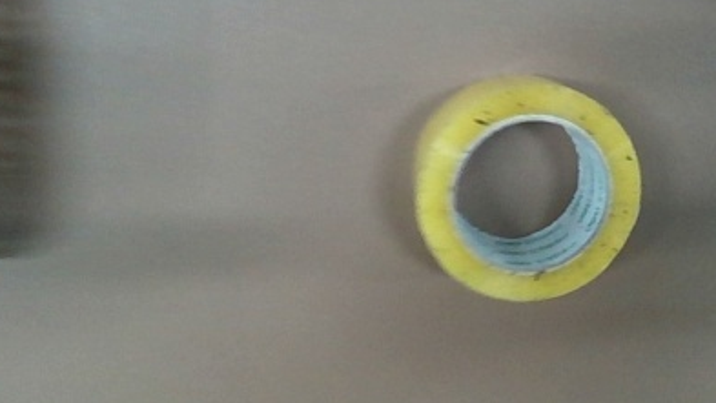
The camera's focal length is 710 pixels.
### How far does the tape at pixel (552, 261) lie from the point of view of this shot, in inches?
It's 14 in away.

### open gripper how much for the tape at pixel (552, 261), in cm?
Around 11 cm across.

